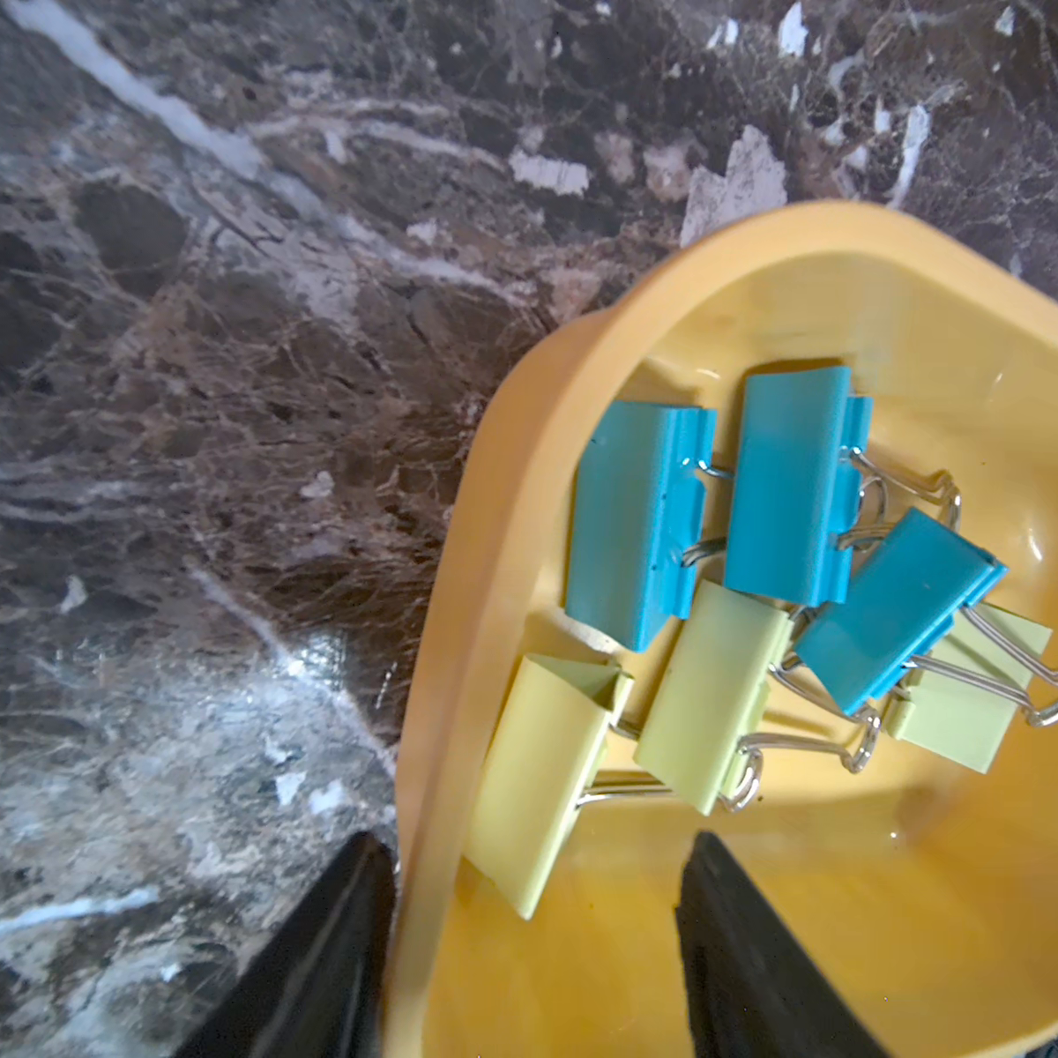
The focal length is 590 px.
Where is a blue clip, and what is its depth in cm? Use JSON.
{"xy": [632, 575], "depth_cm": 13.0}
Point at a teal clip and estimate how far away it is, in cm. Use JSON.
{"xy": [802, 413], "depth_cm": 13.3}
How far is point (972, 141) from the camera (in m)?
0.165
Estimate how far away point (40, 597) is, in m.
0.112
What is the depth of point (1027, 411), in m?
0.132
